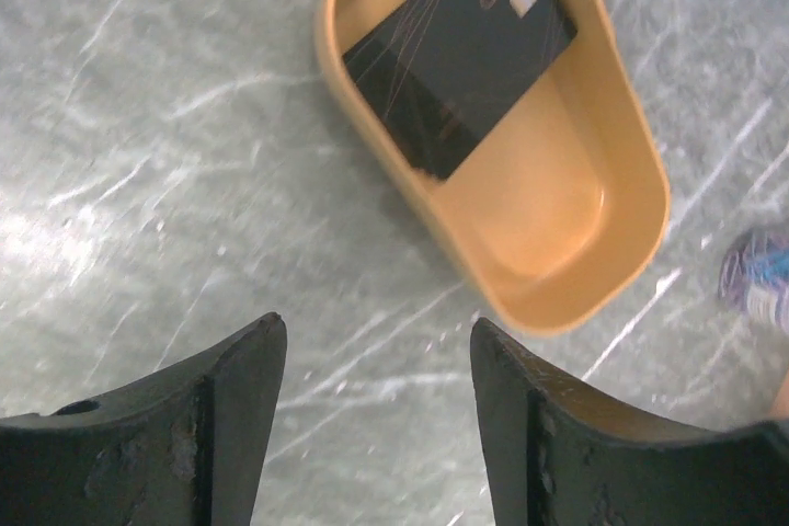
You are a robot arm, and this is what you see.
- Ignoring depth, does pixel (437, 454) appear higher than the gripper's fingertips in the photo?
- no
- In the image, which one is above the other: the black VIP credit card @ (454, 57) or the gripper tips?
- the black VIP credit card @ (454, 57)
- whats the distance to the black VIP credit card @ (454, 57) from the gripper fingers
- 10.8 cm
